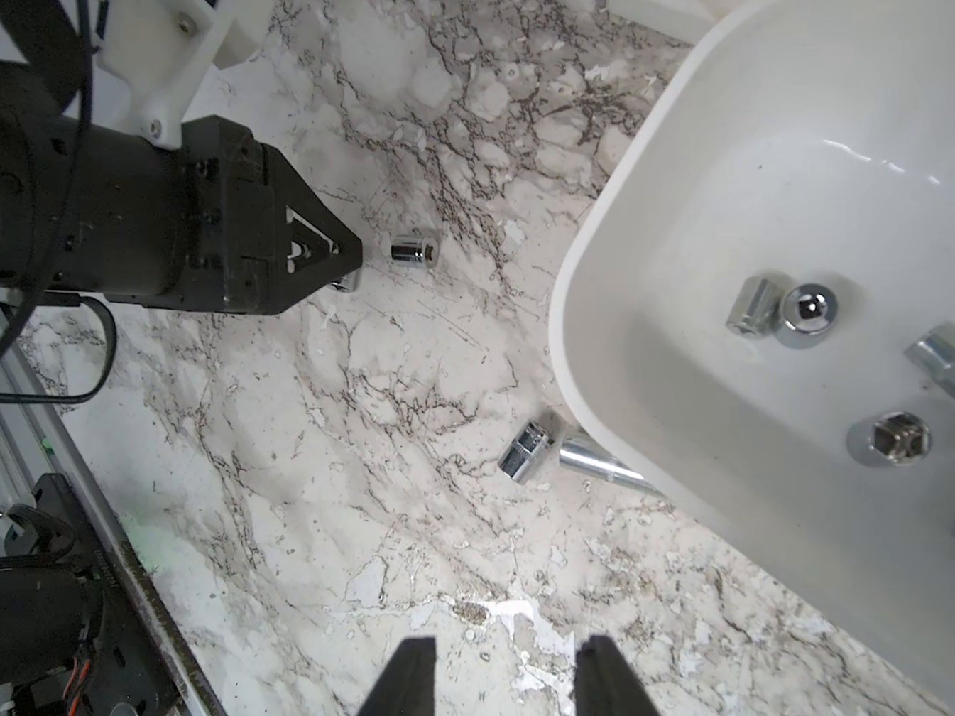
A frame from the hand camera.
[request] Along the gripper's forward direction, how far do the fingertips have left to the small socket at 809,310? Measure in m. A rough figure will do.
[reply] 0.11 meters ahead.
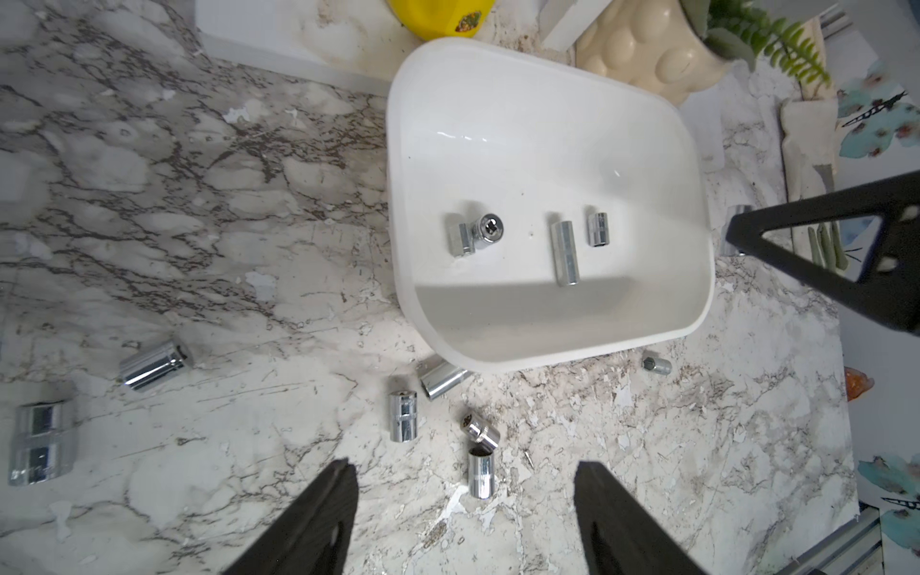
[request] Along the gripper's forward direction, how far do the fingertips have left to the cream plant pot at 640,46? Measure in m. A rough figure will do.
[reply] 0.21 meters ahead.
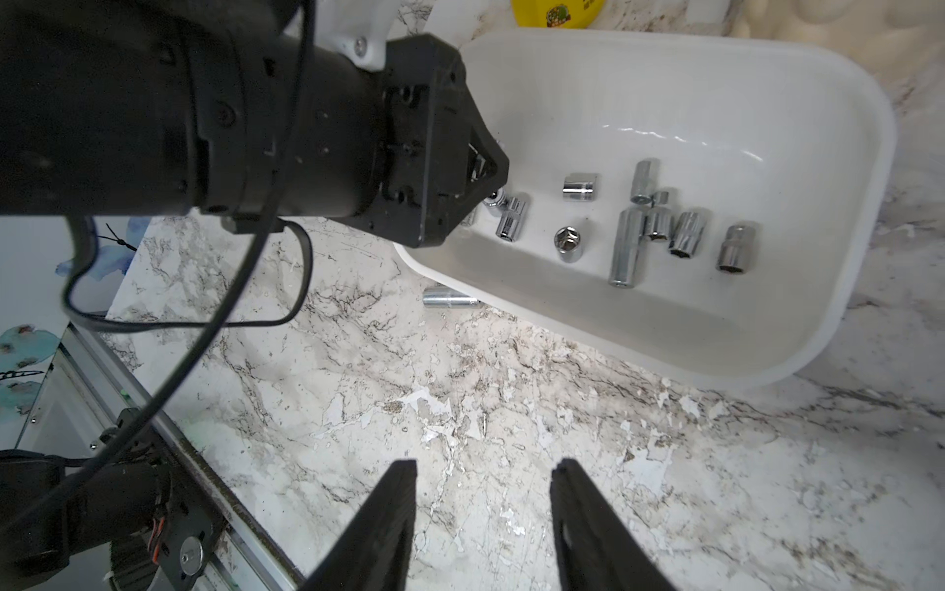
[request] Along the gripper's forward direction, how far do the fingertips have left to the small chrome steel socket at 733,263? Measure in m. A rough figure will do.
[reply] 0.12 meters ahead.
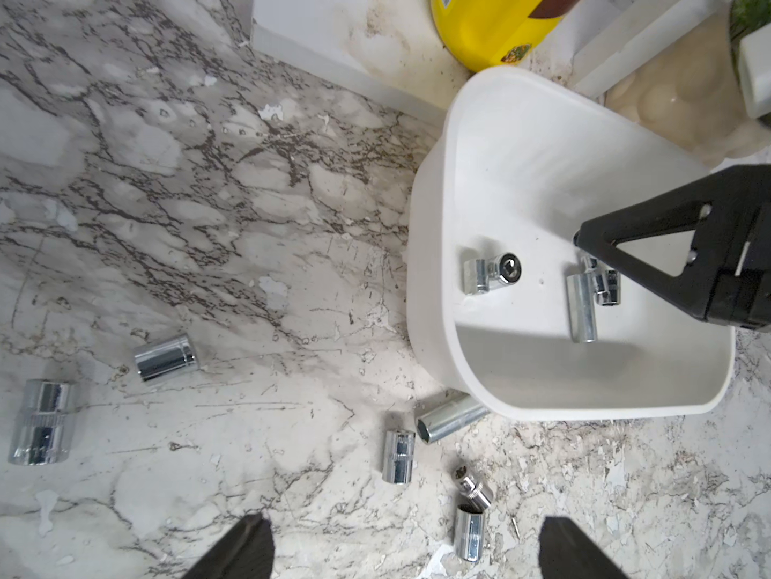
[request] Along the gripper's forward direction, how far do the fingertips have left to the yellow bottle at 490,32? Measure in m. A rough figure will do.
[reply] 0.18 meters ahead.
